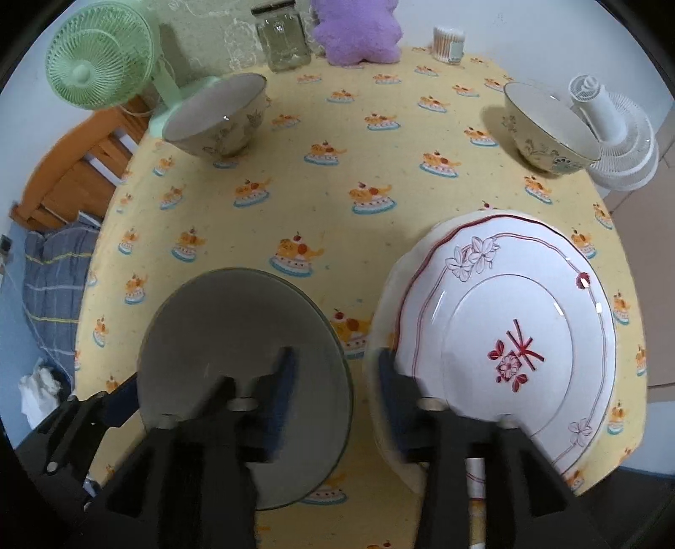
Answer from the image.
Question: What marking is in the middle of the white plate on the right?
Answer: A red flower design

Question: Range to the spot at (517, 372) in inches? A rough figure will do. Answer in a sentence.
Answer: I'd say 5 inches.

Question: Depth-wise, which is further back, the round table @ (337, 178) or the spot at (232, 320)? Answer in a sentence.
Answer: The round table @ (337, 178) is deeper.

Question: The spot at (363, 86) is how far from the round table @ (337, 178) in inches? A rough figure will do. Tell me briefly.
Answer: Close to 7 inches.

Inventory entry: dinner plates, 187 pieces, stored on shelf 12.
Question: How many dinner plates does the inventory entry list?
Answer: The entry lists 187 dinner plates.

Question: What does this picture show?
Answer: A robot gripper is over a table with a yellow patterned cloth, which holds plates, bowls, fans, a glass jar and a purple plush toy.

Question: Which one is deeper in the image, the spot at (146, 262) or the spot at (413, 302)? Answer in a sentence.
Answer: The spot at (146, 262), it's more distant.

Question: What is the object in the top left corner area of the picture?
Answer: A green fan

